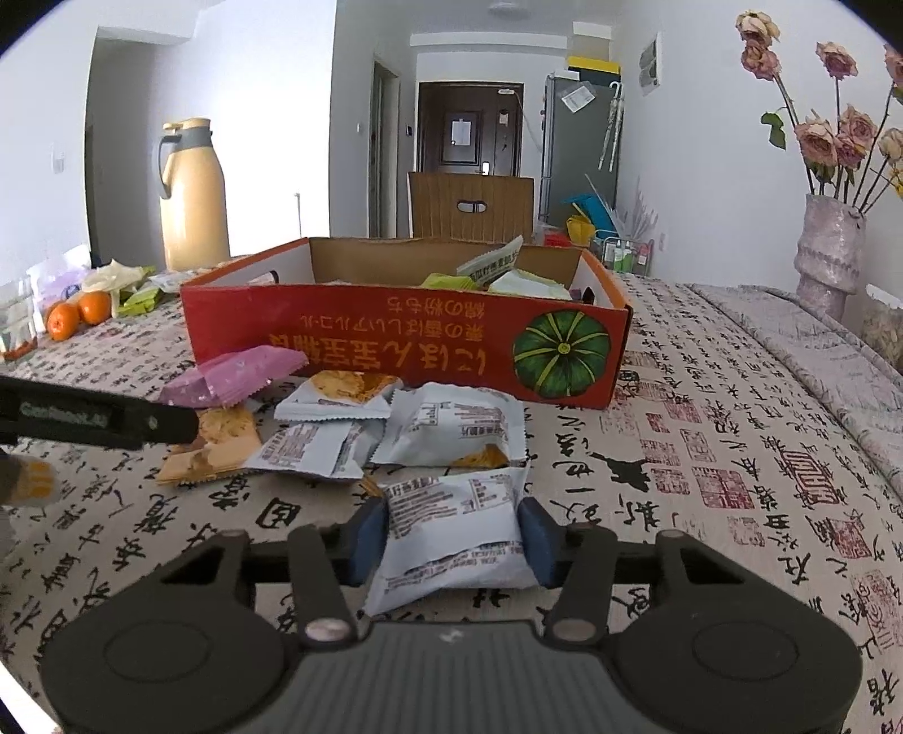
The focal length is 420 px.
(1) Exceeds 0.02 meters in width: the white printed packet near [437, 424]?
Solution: Yes
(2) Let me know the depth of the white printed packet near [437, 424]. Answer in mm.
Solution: 198 millimeters
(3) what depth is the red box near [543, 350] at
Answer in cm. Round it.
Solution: 25 centimeters
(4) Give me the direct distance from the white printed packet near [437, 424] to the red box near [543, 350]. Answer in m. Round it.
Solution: 0.09 meters
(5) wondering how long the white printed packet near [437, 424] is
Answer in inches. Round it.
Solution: 3 inches
